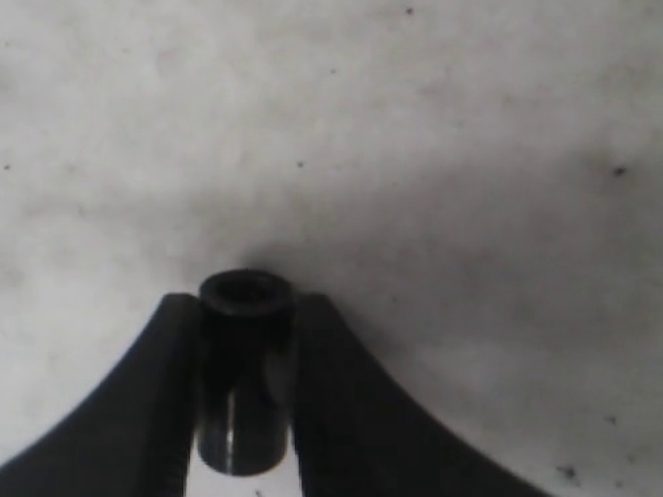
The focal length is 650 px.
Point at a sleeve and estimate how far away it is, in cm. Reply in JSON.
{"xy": [243, 376], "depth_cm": 10.5}
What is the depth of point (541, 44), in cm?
9.4
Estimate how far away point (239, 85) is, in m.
0.114
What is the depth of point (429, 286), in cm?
11.0
